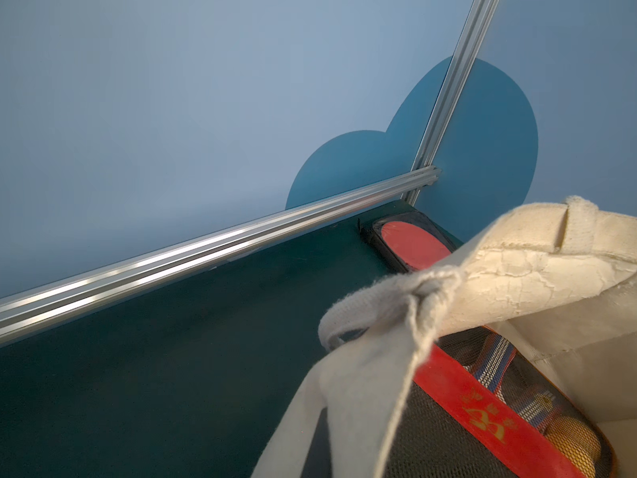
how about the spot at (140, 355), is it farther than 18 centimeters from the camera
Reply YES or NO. YES
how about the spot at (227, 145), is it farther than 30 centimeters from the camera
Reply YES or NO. YES
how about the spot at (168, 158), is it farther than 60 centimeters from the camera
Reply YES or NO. NO
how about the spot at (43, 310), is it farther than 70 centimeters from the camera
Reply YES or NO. NO
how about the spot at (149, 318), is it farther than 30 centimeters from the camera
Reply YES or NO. YES
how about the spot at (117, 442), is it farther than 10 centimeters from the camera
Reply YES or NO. YES
